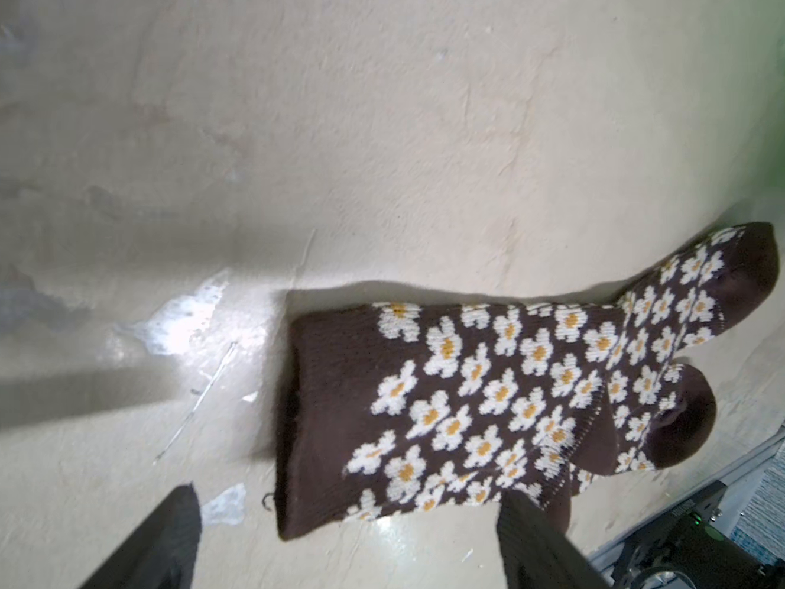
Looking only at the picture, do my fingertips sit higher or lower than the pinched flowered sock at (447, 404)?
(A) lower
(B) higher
(A)
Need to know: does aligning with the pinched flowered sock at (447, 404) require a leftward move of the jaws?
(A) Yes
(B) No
(B)
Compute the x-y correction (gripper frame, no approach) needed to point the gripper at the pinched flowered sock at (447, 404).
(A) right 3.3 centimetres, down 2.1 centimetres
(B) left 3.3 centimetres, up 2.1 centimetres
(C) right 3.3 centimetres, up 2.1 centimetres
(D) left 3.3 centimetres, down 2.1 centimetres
(A)
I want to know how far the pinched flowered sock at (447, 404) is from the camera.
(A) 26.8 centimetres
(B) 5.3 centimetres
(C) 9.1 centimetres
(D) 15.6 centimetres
(D)
